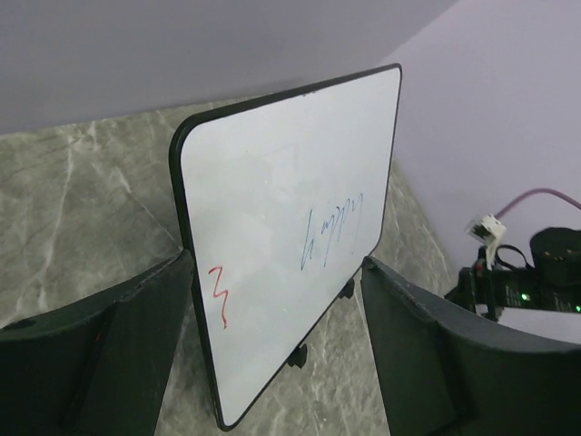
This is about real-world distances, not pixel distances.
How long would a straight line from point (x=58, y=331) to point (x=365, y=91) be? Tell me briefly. About 15.9 inches, straight-line.
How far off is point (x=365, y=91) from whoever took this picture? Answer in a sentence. Its depth is about 16.1 inches.
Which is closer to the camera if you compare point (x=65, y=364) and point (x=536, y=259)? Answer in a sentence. Pretty sure it's point (x=65, y=364).
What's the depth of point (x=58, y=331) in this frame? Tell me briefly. Somewhere near 2.7 inches.
